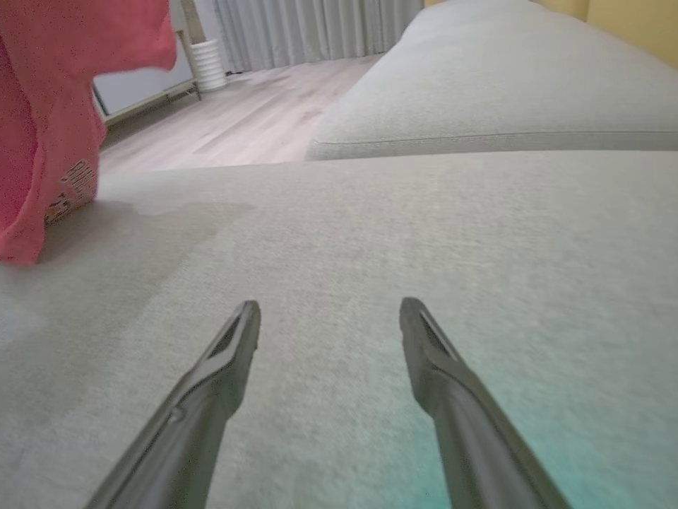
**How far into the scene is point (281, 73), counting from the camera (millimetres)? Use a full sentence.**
Along the camera's viewing axis, point (281, 73) is 3259 mm out.

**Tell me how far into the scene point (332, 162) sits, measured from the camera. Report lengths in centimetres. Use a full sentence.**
Point (332, 162) is at a depth of 32.5 cm.

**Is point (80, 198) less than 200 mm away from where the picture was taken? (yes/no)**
no

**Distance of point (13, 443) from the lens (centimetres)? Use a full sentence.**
The camera is separated from point (13, 443) by 12.6 cm.

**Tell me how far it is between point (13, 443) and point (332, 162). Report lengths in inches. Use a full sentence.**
Measured point to point, point (13, 443) and point (332, 162) are 11.2 in apart.

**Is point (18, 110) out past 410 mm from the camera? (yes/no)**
no

